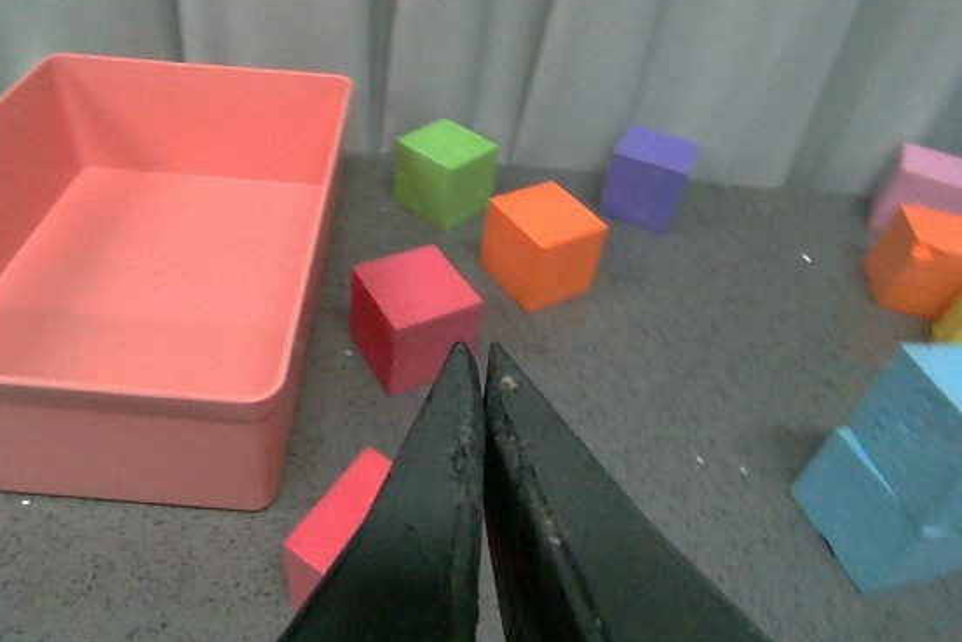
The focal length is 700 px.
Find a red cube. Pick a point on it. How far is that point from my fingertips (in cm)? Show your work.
Where the fingertips would meet: at (473, 367), depth ≈ 10.2 cm
Red cube: at (333, 531), depth ≈ 29.1 cm
Ahead = object depth - fingertip depth = 29.1 - 10.2 = 18.9 cm
Right of the fingertips ≈ -3.9 cm
Down from the fingertips ≈ 10.3 cm
Distance = √(ahead² + right² + down²) = √(18.9² + (-3.9)² + 10.3²) = 21.9 cm
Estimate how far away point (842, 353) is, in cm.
49.1
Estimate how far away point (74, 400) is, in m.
0.293
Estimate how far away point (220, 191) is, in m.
0.588
